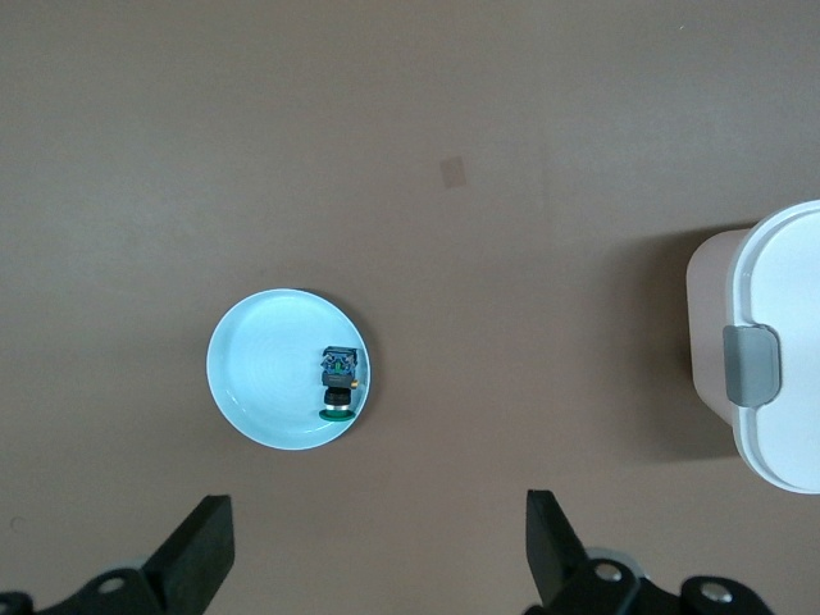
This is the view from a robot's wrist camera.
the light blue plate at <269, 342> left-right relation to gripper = left
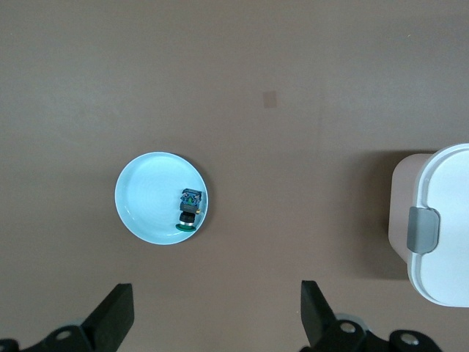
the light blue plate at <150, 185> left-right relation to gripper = left
